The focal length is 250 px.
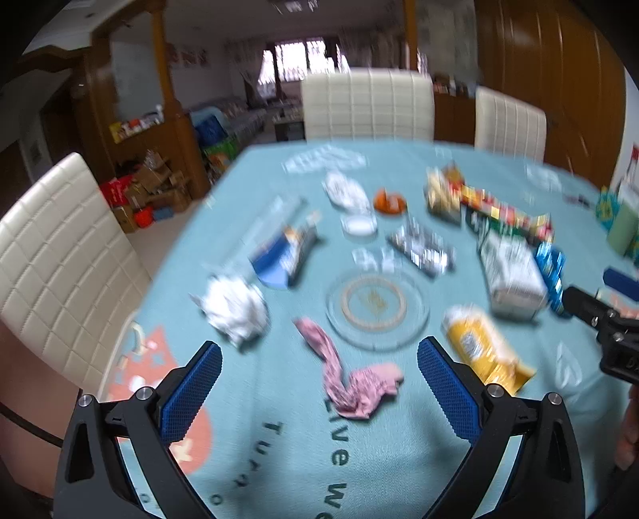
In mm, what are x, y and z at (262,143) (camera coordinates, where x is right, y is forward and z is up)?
(-852, 3248, 1902)

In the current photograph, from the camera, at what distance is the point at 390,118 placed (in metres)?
0.611

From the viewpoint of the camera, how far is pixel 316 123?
0.625 meters

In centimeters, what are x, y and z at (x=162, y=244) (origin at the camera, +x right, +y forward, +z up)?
(-126.6, 167.6, 21.5)

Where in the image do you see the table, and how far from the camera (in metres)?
(399, 459), 0.114 metres

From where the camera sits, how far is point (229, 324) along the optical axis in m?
0.172

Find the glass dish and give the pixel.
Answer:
[378,306]

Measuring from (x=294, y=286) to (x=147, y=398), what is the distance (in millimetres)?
175

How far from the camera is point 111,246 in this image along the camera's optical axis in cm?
44.4

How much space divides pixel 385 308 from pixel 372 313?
0.013 metres

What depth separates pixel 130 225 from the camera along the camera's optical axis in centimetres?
185.5

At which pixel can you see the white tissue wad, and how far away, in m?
(236, 308), 0.175 m

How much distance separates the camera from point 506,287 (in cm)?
15.8

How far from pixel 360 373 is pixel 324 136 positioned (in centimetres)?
68.5

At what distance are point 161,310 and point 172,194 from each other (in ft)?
7.011

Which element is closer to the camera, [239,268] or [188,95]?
[239,268]

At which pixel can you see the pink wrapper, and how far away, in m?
(357,395), 0.137 m

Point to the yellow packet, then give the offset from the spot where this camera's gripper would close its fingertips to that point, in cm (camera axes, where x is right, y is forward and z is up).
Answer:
(483, 351), offset (11.9, 1.1, -2.4)

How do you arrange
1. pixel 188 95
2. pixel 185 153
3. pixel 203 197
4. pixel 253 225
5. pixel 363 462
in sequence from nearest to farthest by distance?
pixel 363 462
pixel 253 225
pixel 185 153
pixel 203 197
pixel 188 95

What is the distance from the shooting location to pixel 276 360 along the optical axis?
17.5 cm

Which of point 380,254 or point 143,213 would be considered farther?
point 143,213

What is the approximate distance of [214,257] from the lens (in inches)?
10.55
